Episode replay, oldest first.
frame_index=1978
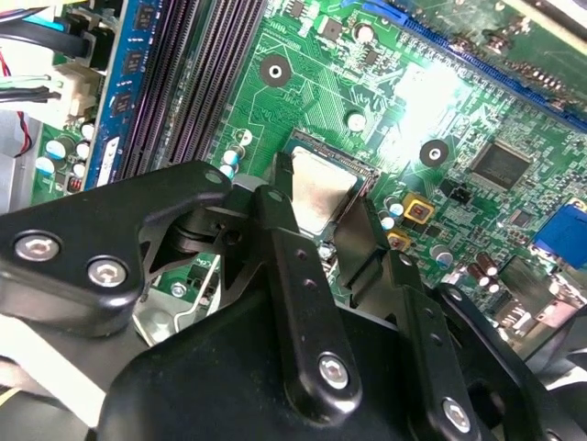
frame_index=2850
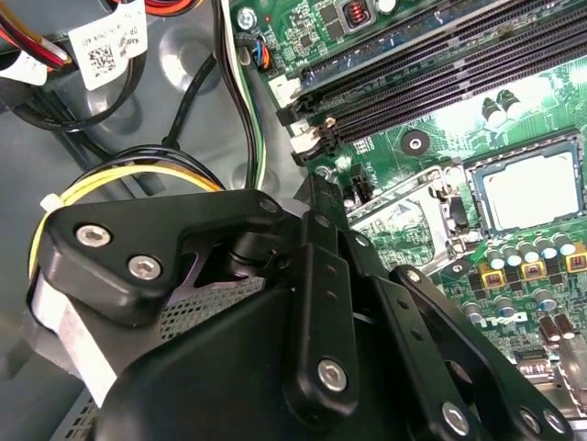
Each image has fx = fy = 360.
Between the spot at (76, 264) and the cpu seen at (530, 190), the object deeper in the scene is the cpu seen at (530, 190).
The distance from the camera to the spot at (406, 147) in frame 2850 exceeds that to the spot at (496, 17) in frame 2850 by 1.5 inches.
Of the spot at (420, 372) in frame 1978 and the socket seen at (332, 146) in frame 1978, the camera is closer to the spot at (420, 372) in frame 1978.
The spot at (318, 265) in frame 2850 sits 3.7 inches from the camera.
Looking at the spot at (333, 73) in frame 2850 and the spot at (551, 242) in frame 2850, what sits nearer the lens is the spot at (333, 73) in frame 2850.
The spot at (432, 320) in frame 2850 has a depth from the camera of 4.3 inches.
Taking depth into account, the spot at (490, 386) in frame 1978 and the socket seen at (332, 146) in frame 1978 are 4.0 inches apart.
